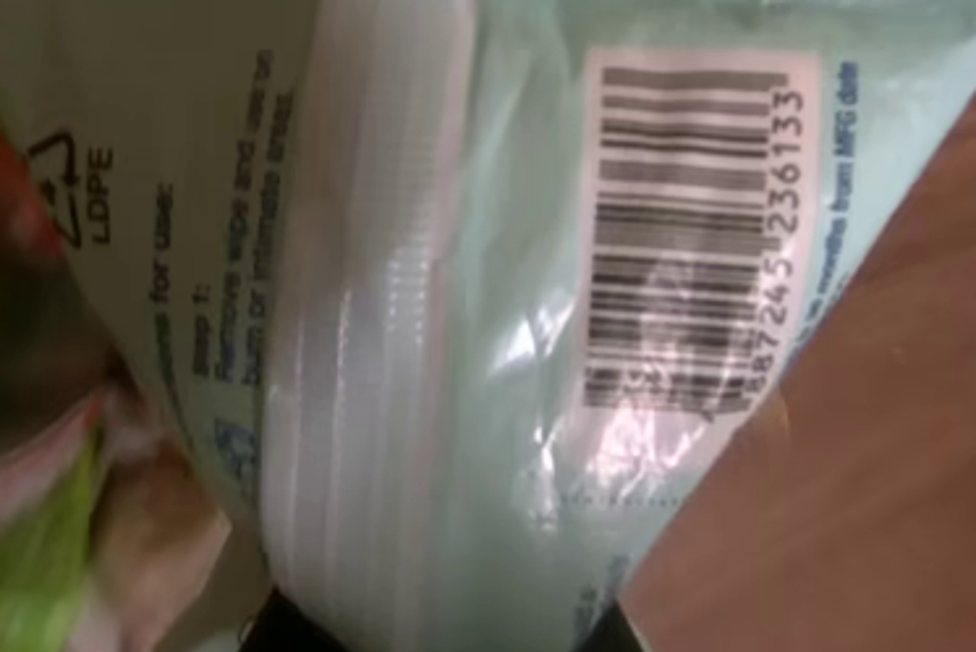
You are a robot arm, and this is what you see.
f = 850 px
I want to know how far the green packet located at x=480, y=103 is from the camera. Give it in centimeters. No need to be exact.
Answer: About 7 cm.
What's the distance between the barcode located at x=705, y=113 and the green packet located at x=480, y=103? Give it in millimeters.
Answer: About 19 mm.
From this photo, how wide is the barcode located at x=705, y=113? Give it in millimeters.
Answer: About 17 mm.
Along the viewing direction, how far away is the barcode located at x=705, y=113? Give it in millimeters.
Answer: About 70 mm.
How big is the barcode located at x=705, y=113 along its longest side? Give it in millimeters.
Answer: About 30 mm.
